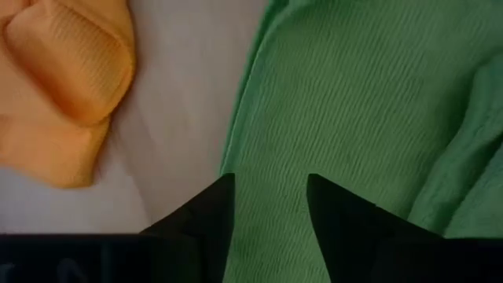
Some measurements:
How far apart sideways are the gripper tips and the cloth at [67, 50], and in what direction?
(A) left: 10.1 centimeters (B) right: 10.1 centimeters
(A) left: 10.1 centimeters
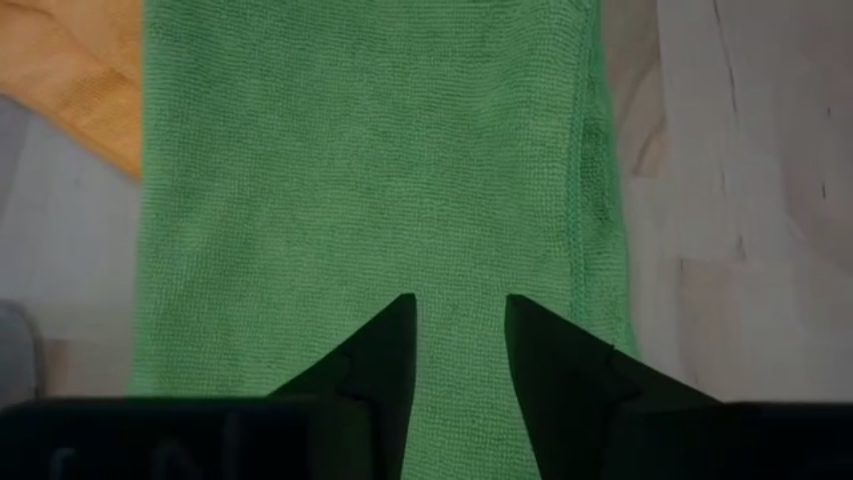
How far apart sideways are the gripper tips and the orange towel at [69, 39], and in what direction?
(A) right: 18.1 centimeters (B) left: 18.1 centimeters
(B) left: 18.1 centimeters
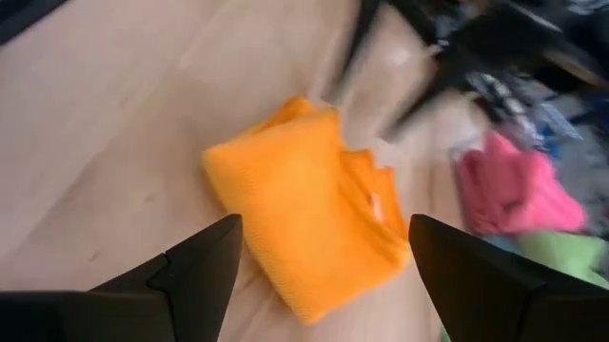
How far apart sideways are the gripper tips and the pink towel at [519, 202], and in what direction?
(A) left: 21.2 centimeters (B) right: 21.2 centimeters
(B) right: 21.2 centimeters
